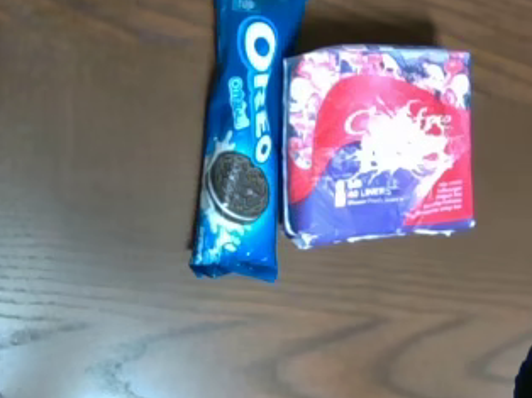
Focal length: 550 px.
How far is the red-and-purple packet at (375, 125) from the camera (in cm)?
34.6
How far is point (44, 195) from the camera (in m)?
0.334
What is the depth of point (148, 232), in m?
0.357
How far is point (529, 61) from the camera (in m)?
0.446
